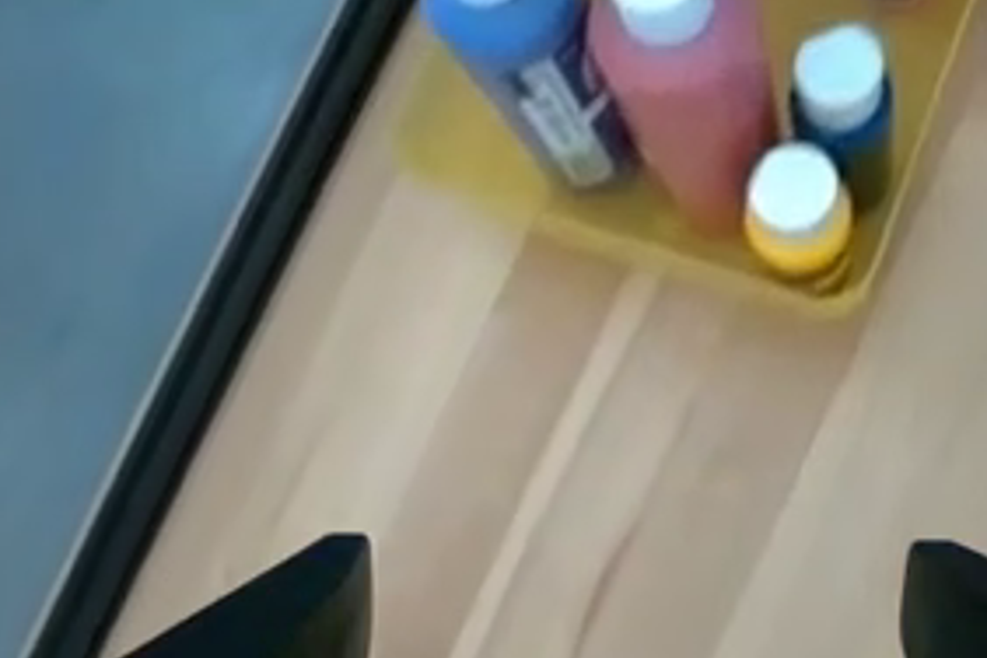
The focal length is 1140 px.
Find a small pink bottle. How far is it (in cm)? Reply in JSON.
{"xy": [677, 26], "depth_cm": 31.1}
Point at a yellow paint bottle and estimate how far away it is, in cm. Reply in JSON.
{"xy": [792, 197], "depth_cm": 34.6}
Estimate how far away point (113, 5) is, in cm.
164.8
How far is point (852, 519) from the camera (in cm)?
42.0
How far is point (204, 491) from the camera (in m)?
0.499
